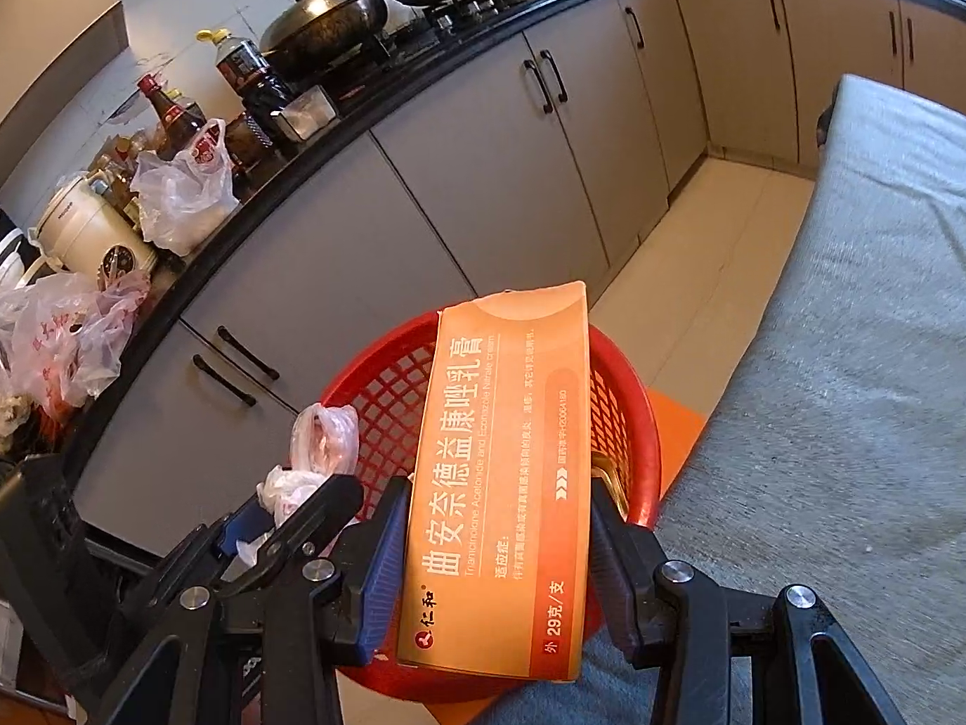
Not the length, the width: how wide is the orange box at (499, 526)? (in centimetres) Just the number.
4.4
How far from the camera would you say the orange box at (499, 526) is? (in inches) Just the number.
3.8
